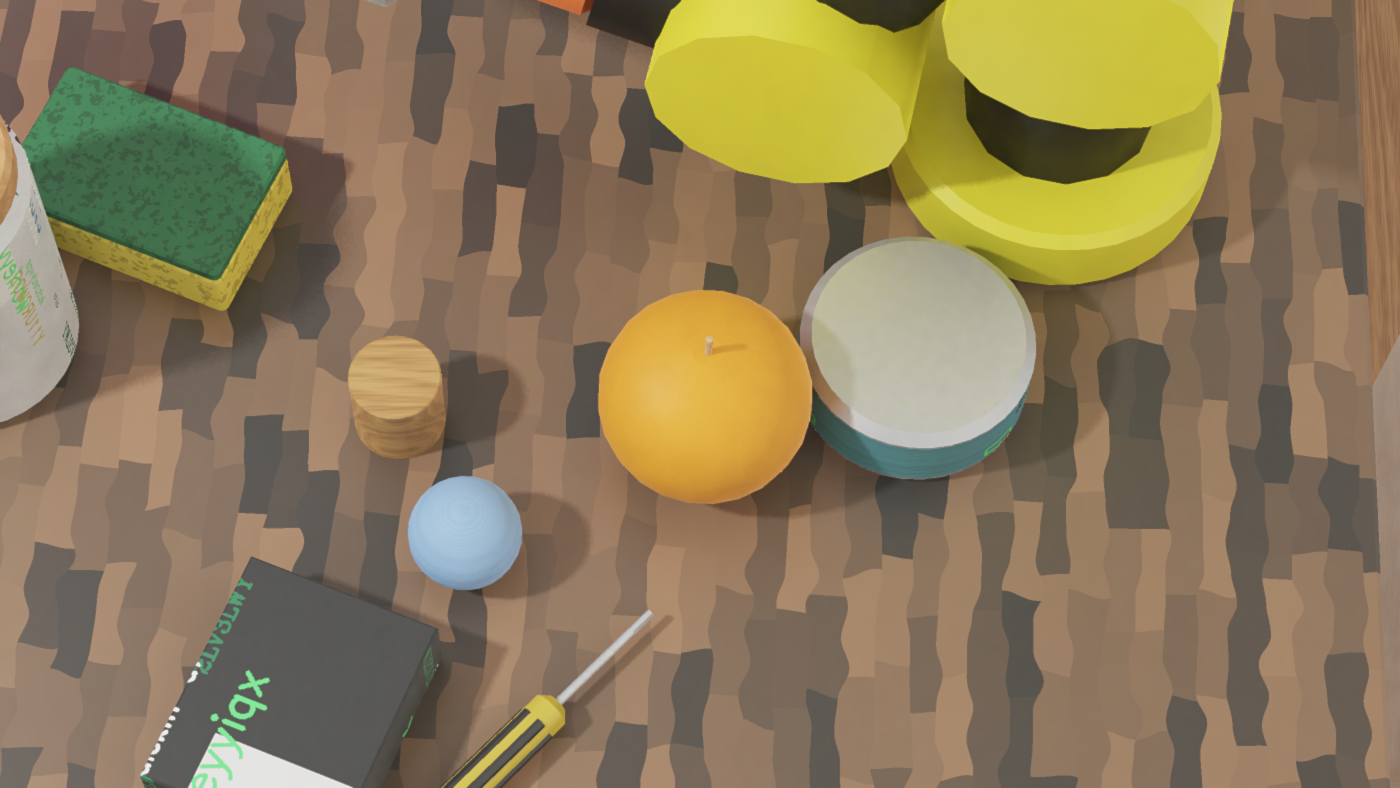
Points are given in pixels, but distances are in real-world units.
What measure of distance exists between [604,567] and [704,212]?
149mm

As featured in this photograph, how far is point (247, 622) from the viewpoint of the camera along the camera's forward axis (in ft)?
3.384

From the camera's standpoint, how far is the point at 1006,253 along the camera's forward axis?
1111mm

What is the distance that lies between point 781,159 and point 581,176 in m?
0.096

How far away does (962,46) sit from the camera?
101.5 centimetres

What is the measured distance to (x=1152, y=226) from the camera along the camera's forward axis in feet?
3.629

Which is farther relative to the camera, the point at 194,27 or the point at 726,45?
the point at 194,27

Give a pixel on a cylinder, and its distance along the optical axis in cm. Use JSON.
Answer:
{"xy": [397, 397], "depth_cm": 106.3}

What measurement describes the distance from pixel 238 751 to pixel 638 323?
200 millimetres

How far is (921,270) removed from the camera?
109.1cm

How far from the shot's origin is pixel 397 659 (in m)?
1.027

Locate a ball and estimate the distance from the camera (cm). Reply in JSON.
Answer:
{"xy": [464, 533], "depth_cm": 103.8}

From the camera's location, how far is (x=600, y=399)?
1058 millimetres

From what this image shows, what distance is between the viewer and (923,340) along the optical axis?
107.9 centimetres

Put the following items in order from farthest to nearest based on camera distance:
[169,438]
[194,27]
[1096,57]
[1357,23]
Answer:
[1357,23]
[194,27]
[169,438]
[1096,57]

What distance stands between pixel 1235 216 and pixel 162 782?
1.481 ft

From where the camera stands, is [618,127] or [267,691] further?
[618,127]

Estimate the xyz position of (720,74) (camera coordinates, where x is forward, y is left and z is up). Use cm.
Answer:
(104.2, -0.7, 11.0)

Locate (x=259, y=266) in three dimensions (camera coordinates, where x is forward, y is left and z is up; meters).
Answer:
(1.123, 0.164, 0.047)
